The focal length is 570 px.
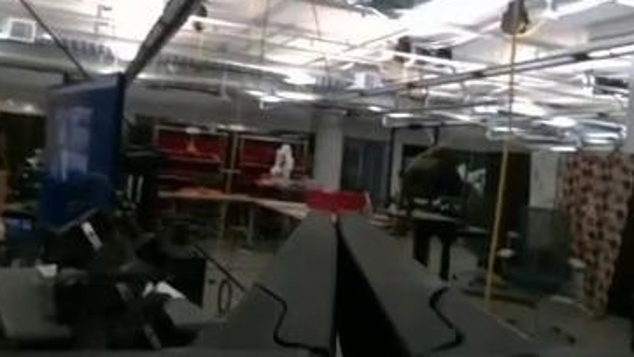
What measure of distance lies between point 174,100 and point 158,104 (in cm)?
11.4

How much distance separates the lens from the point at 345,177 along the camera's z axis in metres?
4.125

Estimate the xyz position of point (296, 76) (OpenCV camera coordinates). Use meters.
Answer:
(-0.153, -0.755, 4.107)

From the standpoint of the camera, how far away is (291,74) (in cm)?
409.4

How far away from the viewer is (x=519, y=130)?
4.391 meters

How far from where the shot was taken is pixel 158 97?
392.5 cm

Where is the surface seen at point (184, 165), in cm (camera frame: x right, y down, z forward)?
(-93.4, -9.5, 391.7)

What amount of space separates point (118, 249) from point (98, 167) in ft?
1.269

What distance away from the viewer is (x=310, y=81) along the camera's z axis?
4126mm

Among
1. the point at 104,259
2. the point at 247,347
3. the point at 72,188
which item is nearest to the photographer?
the point at 247,347

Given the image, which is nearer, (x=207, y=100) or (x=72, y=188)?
(x=72, y=188)

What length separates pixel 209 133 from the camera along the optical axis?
3.981 meters

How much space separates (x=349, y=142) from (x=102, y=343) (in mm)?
3541

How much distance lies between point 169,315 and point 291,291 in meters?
0.660

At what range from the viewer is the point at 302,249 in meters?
0.086

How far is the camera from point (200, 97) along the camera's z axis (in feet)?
13.219

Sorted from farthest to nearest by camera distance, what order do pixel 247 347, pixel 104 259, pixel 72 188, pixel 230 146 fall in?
pixel 230 146 > pixel 72 188 > pixel 104 259 > pixel 247 347

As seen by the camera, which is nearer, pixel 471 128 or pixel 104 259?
pixel 104 259

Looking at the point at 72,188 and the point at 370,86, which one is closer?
the point at 72,188

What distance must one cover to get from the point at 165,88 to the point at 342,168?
55.09 inches

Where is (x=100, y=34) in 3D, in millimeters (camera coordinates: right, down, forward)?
(-1445, -963, 3612)

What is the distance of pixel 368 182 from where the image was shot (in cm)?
416.6

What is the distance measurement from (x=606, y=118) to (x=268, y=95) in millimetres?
2535
